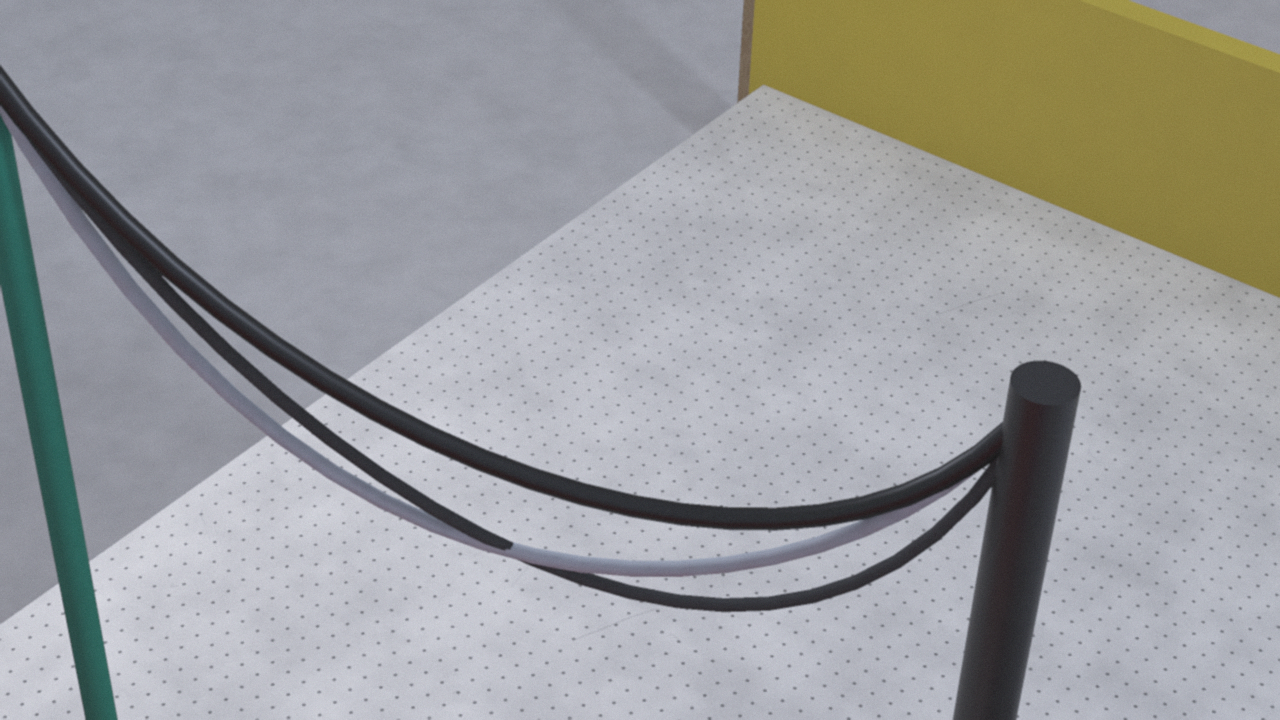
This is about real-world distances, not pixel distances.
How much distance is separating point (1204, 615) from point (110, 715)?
0.56 metres

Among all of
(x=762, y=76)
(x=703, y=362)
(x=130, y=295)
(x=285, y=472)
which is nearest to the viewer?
(x=130, y=295)

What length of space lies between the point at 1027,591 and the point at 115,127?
6.861 feet

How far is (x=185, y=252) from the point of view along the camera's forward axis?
2497 millimetres

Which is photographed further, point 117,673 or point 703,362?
point 703,362

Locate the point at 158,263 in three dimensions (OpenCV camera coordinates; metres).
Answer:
(-0.169, -0.034, 0.772)

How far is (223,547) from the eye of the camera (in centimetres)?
116.9

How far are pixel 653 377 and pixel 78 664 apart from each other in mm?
465

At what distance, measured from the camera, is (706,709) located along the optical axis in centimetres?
108.8

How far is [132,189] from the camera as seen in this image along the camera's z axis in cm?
259.3

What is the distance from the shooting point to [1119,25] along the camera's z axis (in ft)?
4.40

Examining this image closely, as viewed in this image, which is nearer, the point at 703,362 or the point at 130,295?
the point at 130,295

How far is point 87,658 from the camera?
0.91 metres

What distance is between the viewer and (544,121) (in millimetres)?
2731

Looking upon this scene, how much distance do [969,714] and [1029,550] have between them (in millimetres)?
90

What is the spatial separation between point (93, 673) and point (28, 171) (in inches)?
71.30

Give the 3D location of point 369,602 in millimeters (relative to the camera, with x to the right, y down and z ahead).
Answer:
(-140, 126, 1140)

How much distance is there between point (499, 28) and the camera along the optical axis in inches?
114.37

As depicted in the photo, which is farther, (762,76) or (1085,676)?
(762,76)

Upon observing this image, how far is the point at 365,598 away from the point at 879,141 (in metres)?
0.54

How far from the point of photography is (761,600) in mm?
830

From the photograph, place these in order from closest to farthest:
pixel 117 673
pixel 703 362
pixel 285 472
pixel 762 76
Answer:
1. pixel 117 673
2. pixel 285 472
3. pixel 703 362
4. pixel 762 76

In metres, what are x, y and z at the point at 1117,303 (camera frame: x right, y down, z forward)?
(0.295, -0.035, 1.358)
